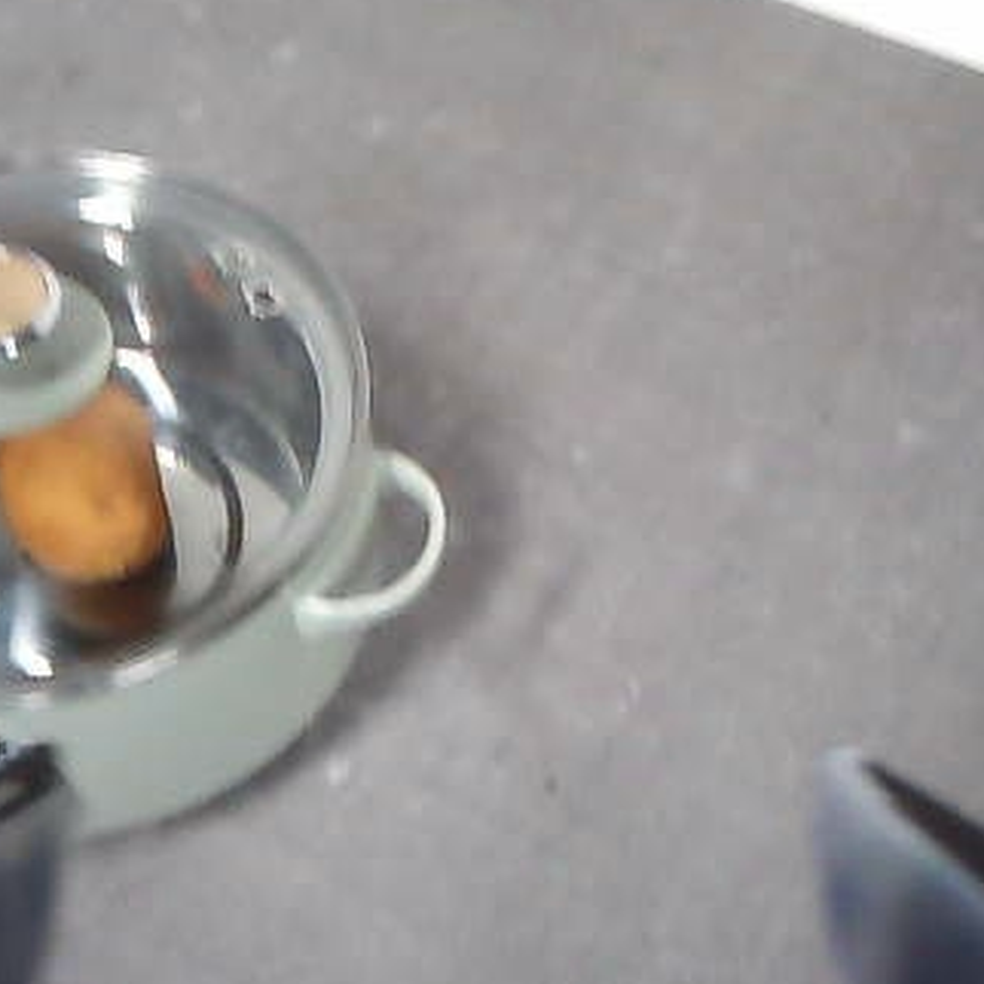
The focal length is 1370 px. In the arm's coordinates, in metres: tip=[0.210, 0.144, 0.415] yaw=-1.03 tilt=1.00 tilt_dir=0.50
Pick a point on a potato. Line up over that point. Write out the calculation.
Potato: pixel (77, 484)
Where the gripper would land: below the picture
Error right in the picture ≈ -0.114 m
Error up in the picture ≈ 0.246 m
Picture right, in the arm's axes = (cos(yaw), sin(yaw)) = (cos(-1.03), sin(-1.03)) = (0.515, -0.857)
Picture up, in the arm's axes = (-sin(yaw), cos(yaw)) = (0.857, 0.515)
Move = error right × picture right + error up × picture up = -0.114 × (0.515, -0.857) + 0.246 × (0.857, 0.515) = (0.152, 0.224) m
Goal = tip + move = (0.210, 0.144) + (0.152, 0.224) = (0.362, 0.368) m
Length of the move = √(0.152² + 0.224²) = 0.271 m
Lined up already (within 0.02 m)? 0.271 ≥ 0.02, so no
